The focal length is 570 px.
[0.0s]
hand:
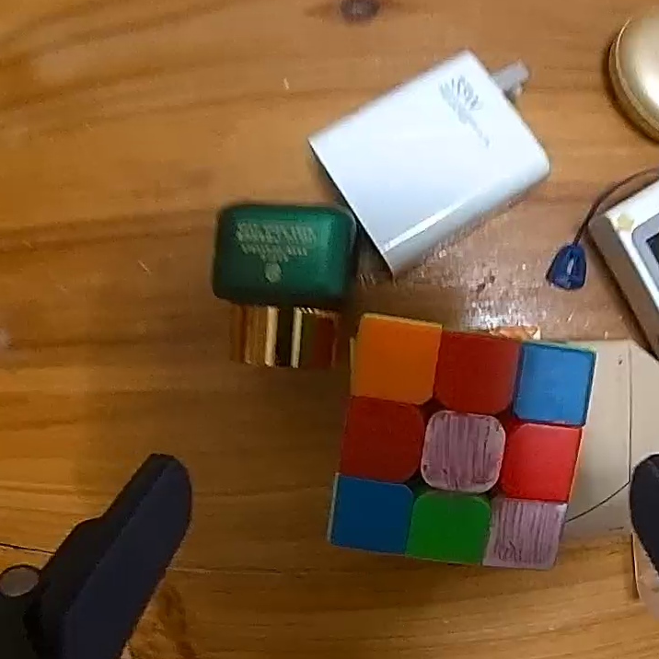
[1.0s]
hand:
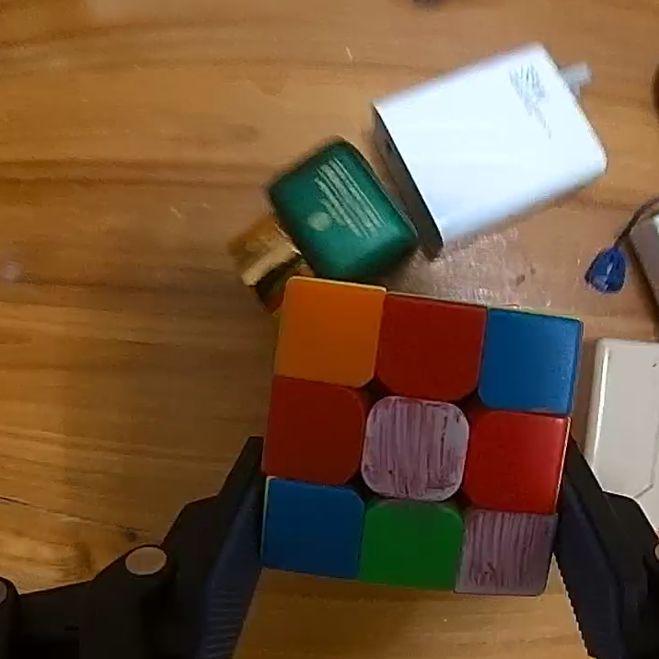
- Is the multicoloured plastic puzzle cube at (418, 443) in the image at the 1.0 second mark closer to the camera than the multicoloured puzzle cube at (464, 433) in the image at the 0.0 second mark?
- Yes
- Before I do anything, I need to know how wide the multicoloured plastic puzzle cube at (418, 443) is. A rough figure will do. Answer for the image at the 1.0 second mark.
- 54mm
